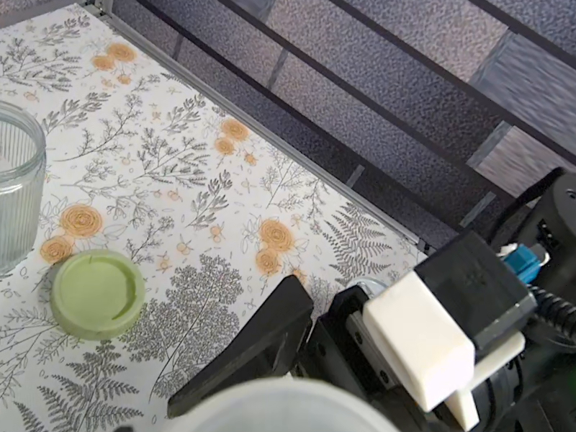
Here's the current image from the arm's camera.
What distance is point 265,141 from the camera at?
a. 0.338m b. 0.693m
b. 0.693m
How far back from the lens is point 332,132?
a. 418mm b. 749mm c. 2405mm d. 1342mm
b. 749mm
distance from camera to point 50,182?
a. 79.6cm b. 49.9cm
b. 49.9cm
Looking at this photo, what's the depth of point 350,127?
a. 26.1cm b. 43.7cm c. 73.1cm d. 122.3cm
c. 73.1cm
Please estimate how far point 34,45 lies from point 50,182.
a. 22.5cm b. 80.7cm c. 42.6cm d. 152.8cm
a. 22.5cm
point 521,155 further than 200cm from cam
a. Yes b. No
b. No
